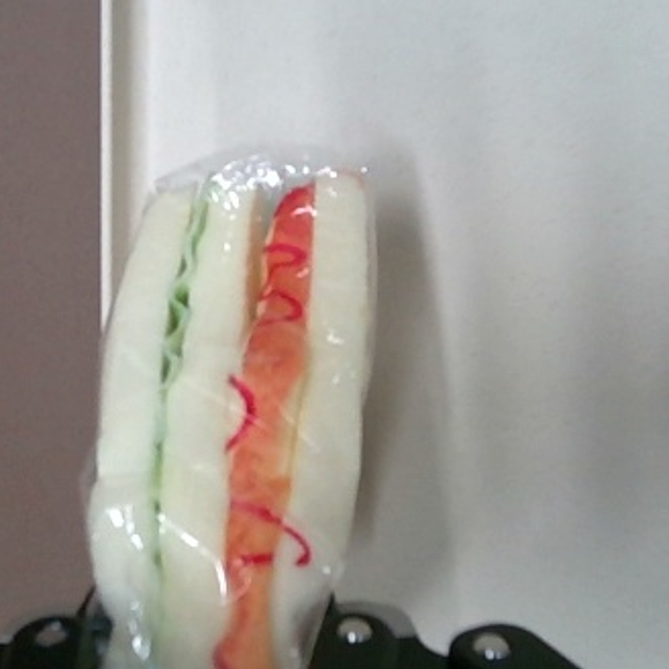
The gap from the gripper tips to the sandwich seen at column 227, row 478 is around 37 mm.
